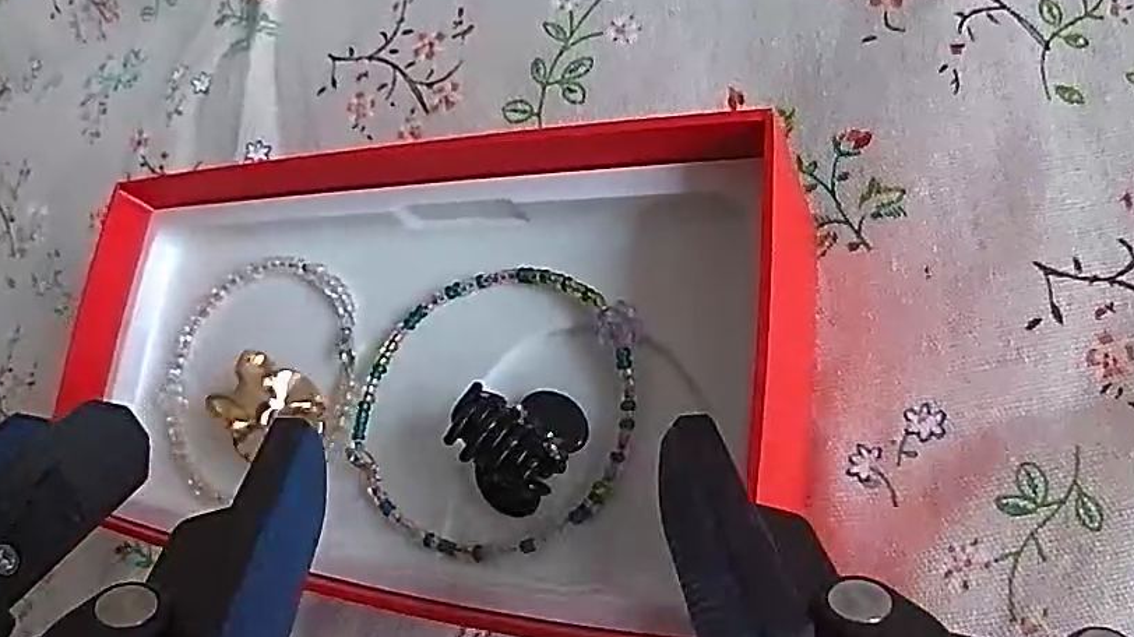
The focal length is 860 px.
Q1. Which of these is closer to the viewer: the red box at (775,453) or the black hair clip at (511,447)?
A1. the red box

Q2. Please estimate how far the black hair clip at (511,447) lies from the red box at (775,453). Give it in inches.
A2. 1.9 inches

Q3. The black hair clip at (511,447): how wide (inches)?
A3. 0.9 inches

